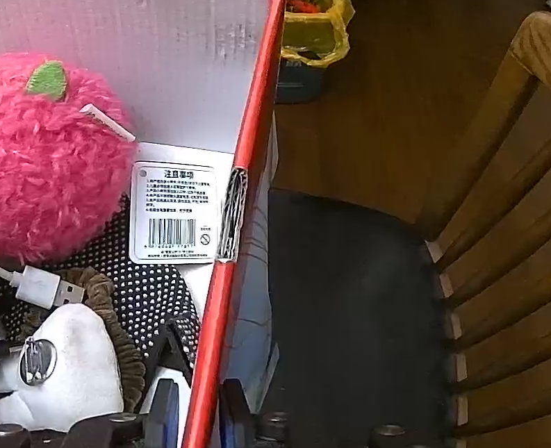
As the crow flies, the surface at (x=211, y=339) to the surface at (x=365, y=114) is 1.33 meters.
The z-distance from the camera to the surface at (x=445, y=44) is 1.65 meters.
The surface at (x=222, y=316) and the surface at (x=384, y=86) are 1.45 meters apart.
